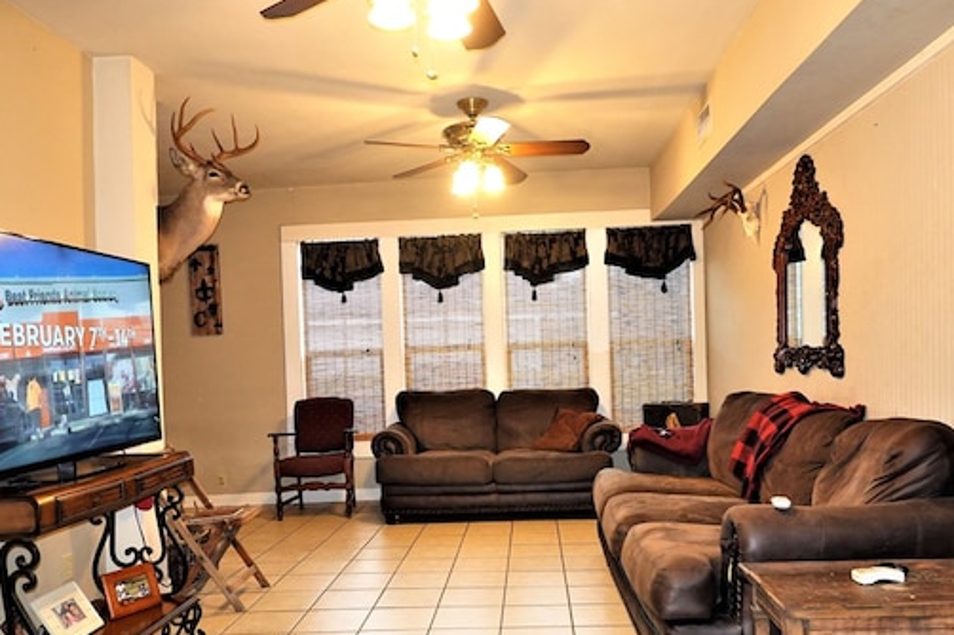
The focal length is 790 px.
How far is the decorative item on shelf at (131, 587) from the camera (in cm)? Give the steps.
Edges: (104, 598), (159, 583)
Real size ≈ 23.9 cm
Size in the image = √((159 - 104)² + (598 - 583)²) = 57 px
Depth = focal length × real size / size in the image = 790 × 23.9 / 57 = 331.2 cm
